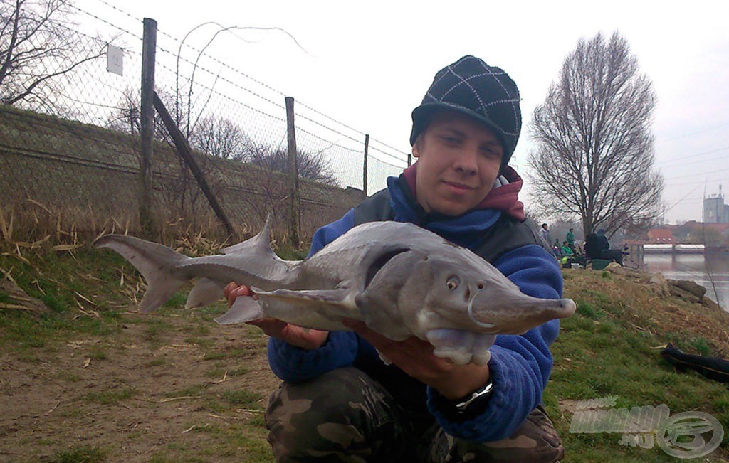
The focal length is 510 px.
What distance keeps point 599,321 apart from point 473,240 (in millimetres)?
5043

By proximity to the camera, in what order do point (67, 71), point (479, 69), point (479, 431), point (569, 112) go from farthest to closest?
point (569, 112) → point (67, 71) → point (479, 69) → point (479, 431)

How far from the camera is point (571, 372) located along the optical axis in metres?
4.52

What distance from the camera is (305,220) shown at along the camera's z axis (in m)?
8.69

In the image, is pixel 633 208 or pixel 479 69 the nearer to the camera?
pixel 479 69

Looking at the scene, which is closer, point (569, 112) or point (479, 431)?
point (479, 431)

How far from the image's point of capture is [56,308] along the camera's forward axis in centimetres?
429

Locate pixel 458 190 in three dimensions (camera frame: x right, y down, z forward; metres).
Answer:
(0.37, -0.16, 2.01)

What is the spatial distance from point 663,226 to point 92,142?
2623 cm

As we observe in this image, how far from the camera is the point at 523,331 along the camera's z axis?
1.01m

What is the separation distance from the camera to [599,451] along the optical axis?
10.4ft

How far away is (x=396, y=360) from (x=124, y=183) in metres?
5.46

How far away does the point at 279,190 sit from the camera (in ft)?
26.3

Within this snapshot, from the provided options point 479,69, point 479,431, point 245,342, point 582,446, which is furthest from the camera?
point 245,342

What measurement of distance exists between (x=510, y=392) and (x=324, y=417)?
2.54ft

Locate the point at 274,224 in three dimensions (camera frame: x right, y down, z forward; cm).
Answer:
(-139, -11, 782)

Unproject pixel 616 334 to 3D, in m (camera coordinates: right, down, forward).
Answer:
(2.94, 1.20, 5.89)

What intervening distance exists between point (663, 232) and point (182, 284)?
28.0 metres

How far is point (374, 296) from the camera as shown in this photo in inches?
45.0

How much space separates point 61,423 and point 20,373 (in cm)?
76

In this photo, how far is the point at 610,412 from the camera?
150 inches

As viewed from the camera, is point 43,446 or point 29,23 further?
point 29,23

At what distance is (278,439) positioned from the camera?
77.0 inches
